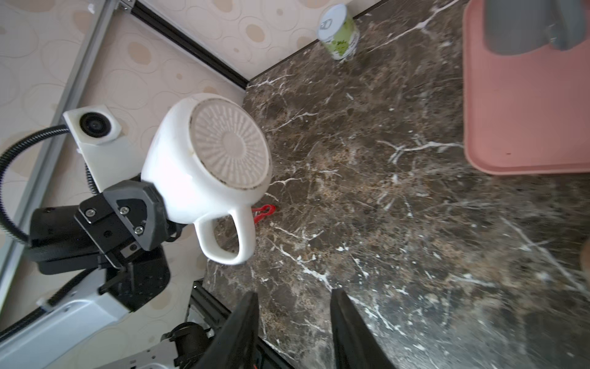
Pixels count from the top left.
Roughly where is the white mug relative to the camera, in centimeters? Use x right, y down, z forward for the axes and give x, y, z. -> (-6.1, -1.0, 14.4)
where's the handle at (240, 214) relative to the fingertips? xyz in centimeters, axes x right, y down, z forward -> (-4.0, -2.7, 6.4)
